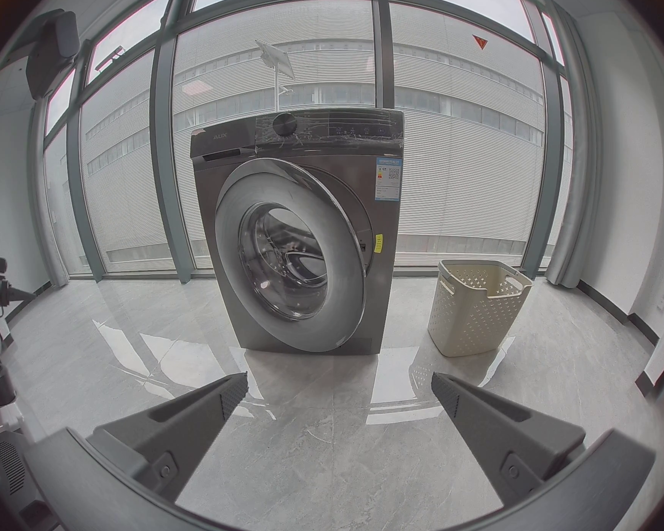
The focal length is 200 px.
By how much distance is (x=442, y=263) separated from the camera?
72.8 centimetres

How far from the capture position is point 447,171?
111.0cm

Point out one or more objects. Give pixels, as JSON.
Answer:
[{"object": "washing machine", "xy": [295, 250]}]

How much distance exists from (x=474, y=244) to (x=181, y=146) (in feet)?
7.475

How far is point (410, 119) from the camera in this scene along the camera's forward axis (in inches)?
38.42

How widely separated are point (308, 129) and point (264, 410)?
2.716 ft

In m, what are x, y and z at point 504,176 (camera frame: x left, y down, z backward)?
(-1.258, -0.667, -1.089)

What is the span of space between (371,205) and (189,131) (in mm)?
1418

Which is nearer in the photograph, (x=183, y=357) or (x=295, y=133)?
(x=295, y=133)

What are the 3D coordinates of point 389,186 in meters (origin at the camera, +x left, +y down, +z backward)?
(-0.148, -0.204, -0.483)

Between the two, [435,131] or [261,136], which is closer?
[261,136]

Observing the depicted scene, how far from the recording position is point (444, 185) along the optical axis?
45.41 inches

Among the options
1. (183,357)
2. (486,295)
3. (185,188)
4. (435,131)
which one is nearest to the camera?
(486,295)

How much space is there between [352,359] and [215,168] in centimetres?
81.0

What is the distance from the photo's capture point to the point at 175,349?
0.742m

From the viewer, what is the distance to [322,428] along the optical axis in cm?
48.8

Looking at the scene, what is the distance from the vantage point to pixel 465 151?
104.3 cm

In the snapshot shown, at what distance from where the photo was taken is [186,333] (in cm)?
85.2
